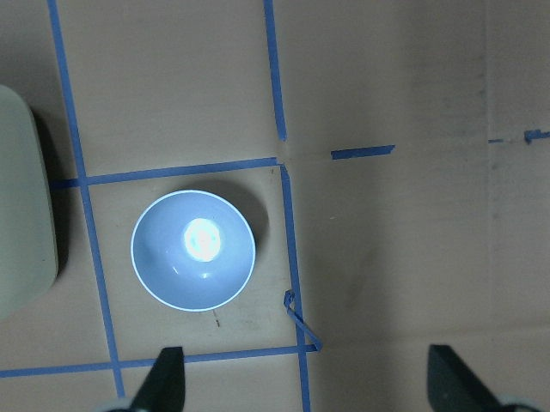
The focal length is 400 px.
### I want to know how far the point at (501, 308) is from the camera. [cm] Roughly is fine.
Roughly 49 centimetres from the viewpoint.

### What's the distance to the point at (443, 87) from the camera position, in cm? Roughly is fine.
The camera is 45 centimetres from the point at (443, 87).

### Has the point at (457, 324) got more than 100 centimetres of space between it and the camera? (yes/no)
No

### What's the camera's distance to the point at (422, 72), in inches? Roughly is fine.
Roughly 18 inches.

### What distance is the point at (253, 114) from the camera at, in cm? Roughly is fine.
Estimated at 46 centimetres.

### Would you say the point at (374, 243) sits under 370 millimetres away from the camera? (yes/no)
No

